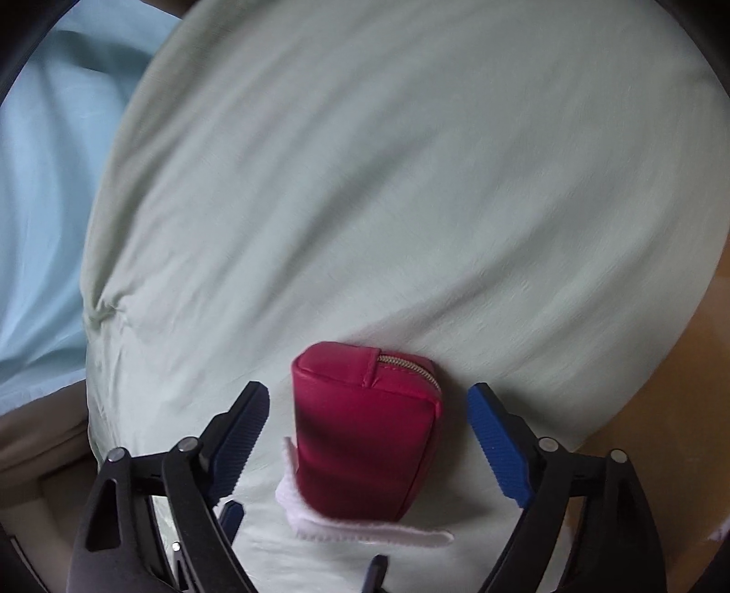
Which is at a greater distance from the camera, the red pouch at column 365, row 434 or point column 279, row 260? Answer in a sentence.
Comparing the red pouch at column 365, row 434 with point column 279, row 260, the object at greater depth is point column 279, row 260.
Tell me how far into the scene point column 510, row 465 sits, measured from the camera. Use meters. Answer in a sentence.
Point column 510, row 465 has a depth from the camera of 0.069 m.
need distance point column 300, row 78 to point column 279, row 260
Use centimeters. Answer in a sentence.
Point column 279, row 260 lies at a distance from point column 300, row 78 of about 11.8 cm.
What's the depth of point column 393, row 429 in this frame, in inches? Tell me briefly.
Point column 393, row 429 sits 3.9 in from the camera.
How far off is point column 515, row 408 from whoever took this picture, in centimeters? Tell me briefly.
The depth of point column 515, row 408 is 11.1 cm.
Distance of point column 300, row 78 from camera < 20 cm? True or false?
true
